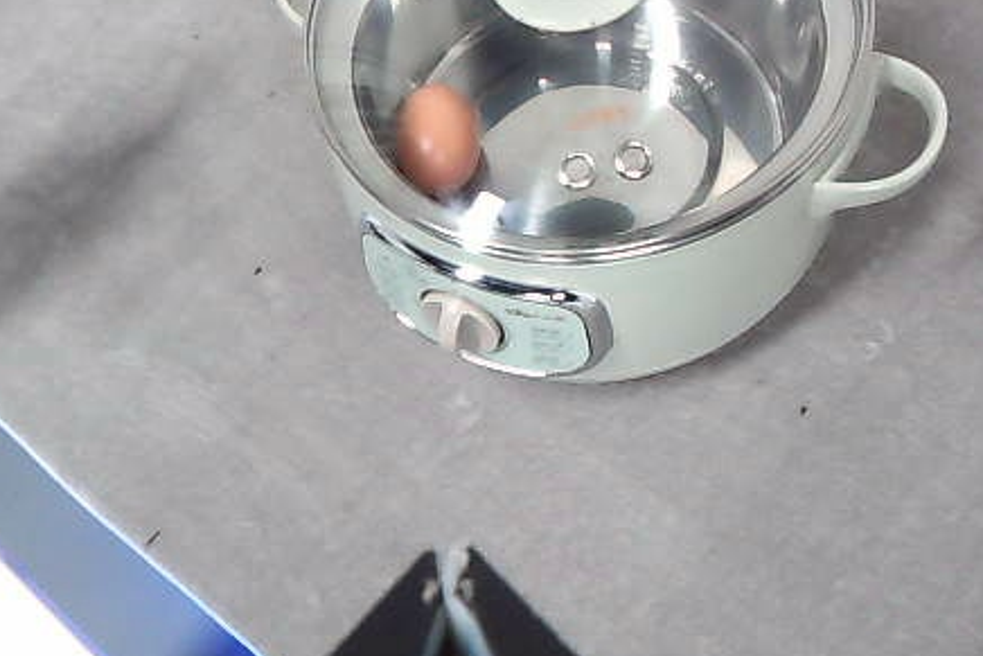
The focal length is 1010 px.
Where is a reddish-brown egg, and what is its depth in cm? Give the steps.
Position in the image: (438, 138)
Opposite edges: (397, 139), (479, 139)
Apparent size = 479 - 397 = 82 px
Actual size ≈ 3.9 cm
Distance from the camera = focal length × actual size / apparent size = 1010 × 3.9 / 82 = 48.0 cm
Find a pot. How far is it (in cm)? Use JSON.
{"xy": [614, 294], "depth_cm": 40.7}
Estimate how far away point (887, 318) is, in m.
0.505
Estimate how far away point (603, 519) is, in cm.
48.5
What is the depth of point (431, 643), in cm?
10.4
